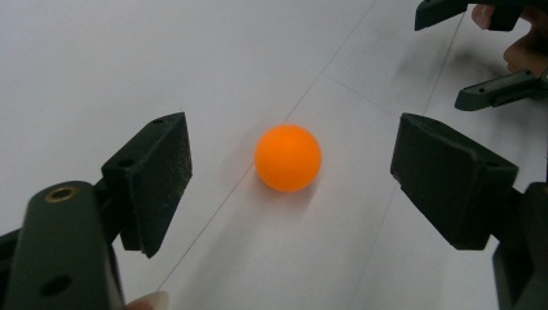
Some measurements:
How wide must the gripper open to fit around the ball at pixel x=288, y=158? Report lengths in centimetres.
Roughly 3.9 centimetres.

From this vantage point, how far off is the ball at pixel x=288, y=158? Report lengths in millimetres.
Roughly 152 millimetres.

